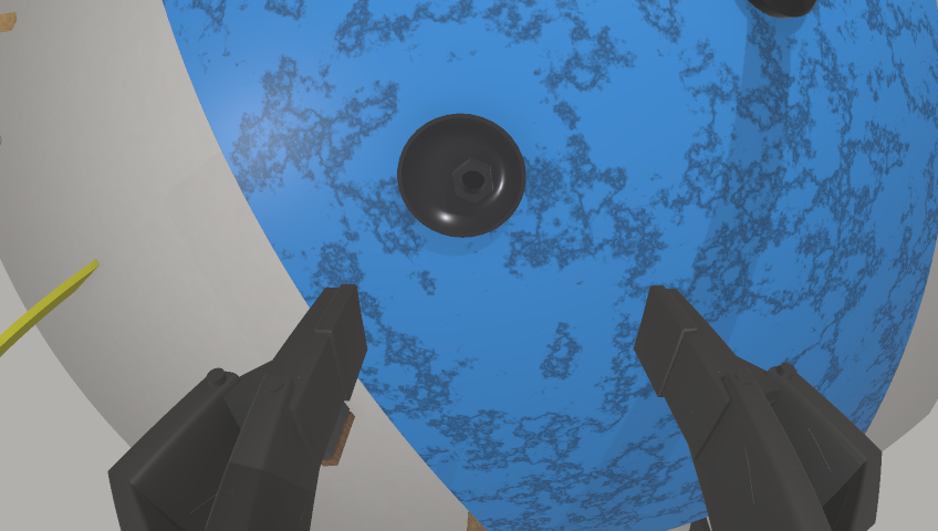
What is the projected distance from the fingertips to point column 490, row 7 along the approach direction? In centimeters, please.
17.3
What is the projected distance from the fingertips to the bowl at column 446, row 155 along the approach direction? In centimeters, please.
17.3
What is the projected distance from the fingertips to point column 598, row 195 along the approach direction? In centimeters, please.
17.2
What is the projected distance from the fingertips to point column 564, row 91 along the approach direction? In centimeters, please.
17.2
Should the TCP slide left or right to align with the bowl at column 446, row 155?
left
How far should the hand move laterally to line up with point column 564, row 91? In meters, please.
0.052 to the right
